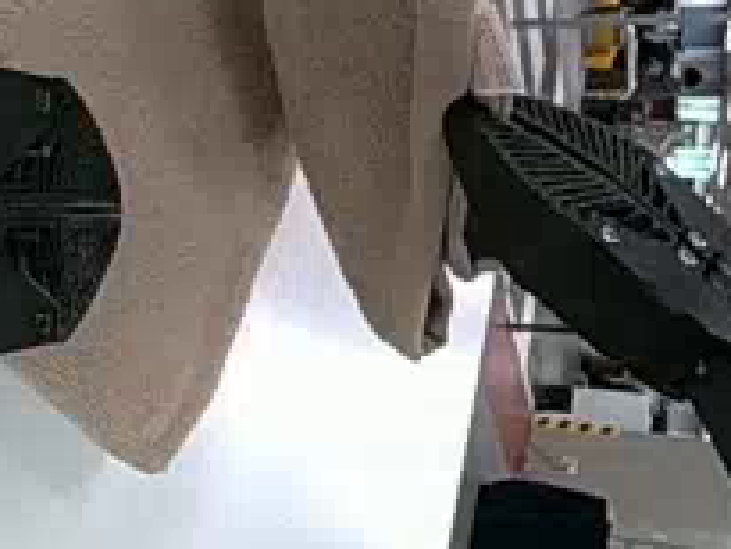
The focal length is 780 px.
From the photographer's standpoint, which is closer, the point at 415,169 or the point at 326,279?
the point at 415,169

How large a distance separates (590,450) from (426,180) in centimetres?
633.2

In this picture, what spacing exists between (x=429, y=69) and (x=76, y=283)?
0.11m

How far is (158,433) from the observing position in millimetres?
269

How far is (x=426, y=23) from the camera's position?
20.2 cm

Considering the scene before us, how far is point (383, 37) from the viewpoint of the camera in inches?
8.30

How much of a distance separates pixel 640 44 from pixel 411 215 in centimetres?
898.5

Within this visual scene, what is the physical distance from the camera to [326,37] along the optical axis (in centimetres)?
21.9

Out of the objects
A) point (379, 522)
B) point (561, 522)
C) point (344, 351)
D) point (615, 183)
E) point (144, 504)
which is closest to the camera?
point (615, 183)

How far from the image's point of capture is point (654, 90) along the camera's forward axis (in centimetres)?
835.3

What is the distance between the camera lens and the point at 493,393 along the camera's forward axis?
5.41 meters

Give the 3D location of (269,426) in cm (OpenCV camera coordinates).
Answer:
(-4.8, 7.6, 40.0)

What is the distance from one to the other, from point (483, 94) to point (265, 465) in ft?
0.83

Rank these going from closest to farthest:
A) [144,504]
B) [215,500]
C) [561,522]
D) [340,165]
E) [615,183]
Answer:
[615,183] → [340,165] → [144,504] → [215,500] → [561,522]

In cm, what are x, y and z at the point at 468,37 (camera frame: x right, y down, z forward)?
(2.8, -6.3, 20.1)

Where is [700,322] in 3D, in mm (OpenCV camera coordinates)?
(81, 11, 187)

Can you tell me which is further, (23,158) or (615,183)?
(615,183)

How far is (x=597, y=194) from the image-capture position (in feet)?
0.67

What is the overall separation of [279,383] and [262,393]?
0.73 inches

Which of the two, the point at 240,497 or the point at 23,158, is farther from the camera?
the point at 240,497

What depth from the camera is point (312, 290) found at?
0.44m

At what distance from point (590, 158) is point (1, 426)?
0.19 m

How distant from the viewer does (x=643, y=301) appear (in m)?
0.19
